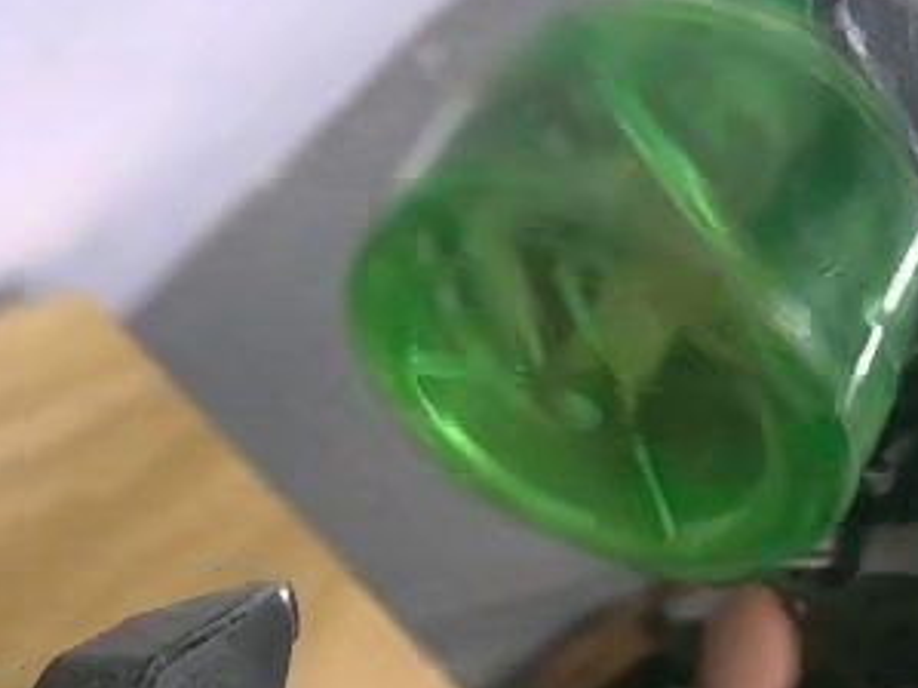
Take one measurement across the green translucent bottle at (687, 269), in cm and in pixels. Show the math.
Real size ≈ 4.3 cm
Edges: (504, 502), (848, 66)
Apparent size = sqrt((848 - 504)^2 + (502 - 66)^2) = 555 px
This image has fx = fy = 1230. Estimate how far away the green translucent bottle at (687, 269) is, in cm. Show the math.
Depth = focal length * real size / apparent size = 1230 * 4.3 / 555 = 9.5 cm
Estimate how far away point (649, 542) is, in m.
0.10
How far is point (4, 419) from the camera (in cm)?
45.6
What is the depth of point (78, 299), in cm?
55.2
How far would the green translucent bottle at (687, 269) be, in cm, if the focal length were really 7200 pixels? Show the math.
Depth = focal length * real size / apparent size = 7200 * 4.3 / 555 = 55.8 cm
